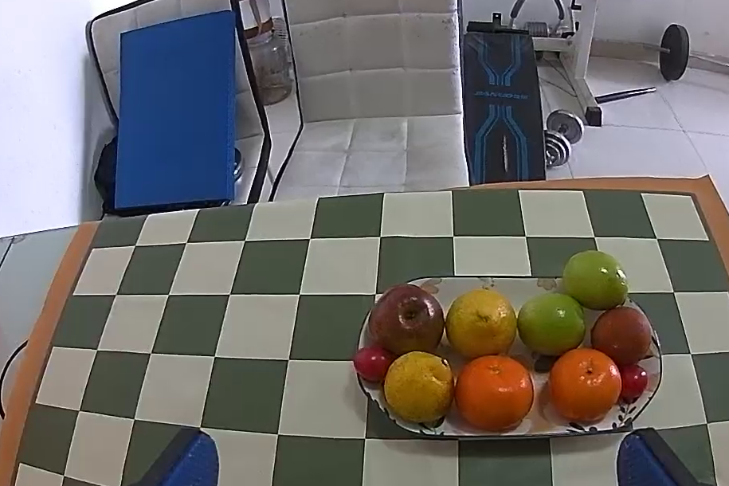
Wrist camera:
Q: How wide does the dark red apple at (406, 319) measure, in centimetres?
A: ~6.1 cm
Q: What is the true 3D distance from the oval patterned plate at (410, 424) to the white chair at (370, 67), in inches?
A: ~36.3 in
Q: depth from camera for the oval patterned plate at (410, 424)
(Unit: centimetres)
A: ~38.5 cm
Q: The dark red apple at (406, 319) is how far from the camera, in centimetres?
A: ~40.0 cm
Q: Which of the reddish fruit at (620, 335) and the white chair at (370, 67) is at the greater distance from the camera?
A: The white chair
